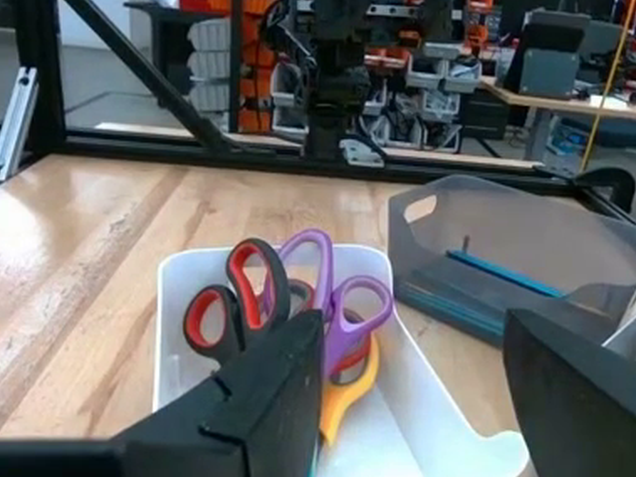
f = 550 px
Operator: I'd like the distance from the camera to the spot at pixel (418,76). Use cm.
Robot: Around 216.2 cm.
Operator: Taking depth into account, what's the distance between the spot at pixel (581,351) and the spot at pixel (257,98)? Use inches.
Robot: Around 105.7 in.
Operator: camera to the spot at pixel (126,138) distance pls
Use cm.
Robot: Around 77.4 cm.
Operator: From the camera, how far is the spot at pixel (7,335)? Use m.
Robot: Around 0.378 m.
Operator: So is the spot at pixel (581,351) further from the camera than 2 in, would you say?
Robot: Yes.
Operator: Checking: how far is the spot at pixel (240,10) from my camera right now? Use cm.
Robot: Around 250.9 cm.
